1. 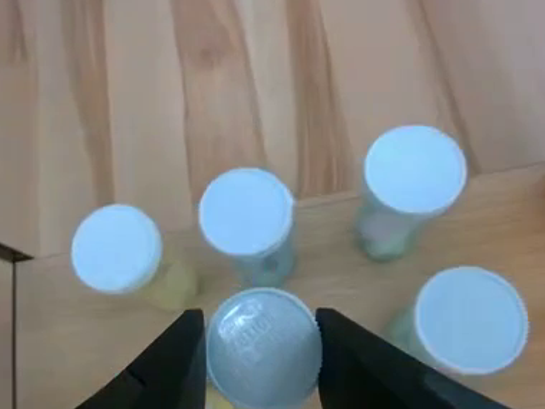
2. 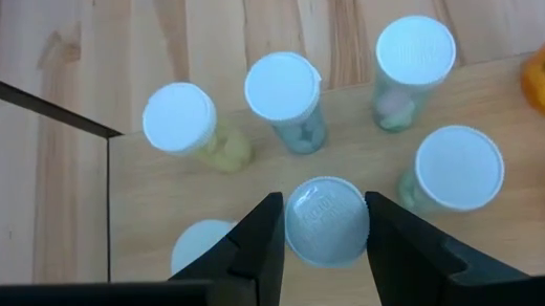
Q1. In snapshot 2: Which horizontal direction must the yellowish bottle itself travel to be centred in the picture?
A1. right

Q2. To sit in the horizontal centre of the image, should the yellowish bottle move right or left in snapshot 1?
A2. right

